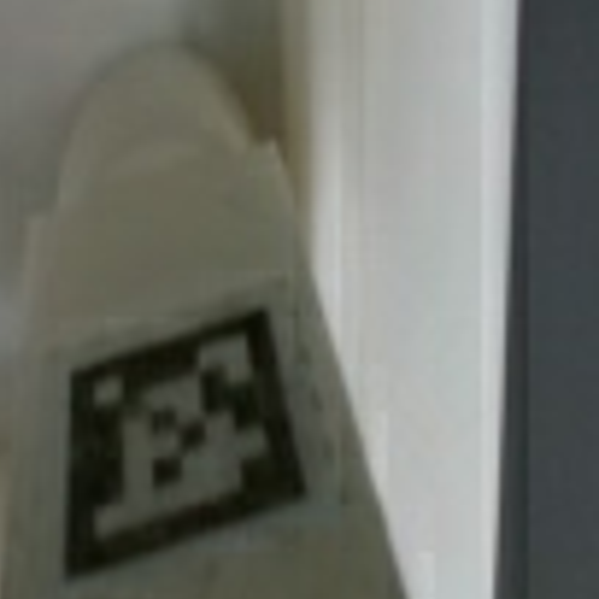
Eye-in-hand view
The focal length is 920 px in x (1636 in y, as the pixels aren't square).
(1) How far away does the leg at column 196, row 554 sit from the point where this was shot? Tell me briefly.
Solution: Maybe 7.3 cm.
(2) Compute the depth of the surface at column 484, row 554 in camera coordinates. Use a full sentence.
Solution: The camera is 13.5 cm from the surface at column 484, row 554.
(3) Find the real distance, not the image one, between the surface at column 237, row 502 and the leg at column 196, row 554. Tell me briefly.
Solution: Approximately 0.5 cm.
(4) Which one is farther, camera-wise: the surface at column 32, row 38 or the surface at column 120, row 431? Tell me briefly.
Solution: Probably the surface at column 32, row 38.
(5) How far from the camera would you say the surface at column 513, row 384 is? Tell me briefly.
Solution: That's 16.4 cm.
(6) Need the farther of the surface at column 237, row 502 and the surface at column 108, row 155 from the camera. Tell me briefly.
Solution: The surface at column 108, row 155 is further away.
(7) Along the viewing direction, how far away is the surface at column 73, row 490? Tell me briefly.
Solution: It's 7.9 cm away.
